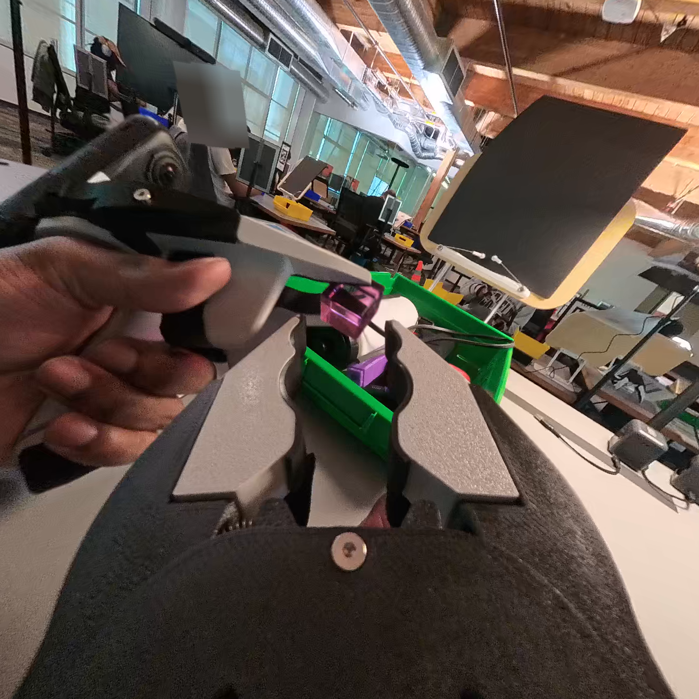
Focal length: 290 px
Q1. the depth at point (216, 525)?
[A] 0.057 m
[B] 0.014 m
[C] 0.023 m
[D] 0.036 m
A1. [A] 0.057 m

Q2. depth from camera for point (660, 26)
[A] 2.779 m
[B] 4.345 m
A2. [A] 2.779 m

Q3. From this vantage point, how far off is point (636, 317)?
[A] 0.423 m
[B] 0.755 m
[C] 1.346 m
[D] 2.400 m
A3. [C] 1.346 m

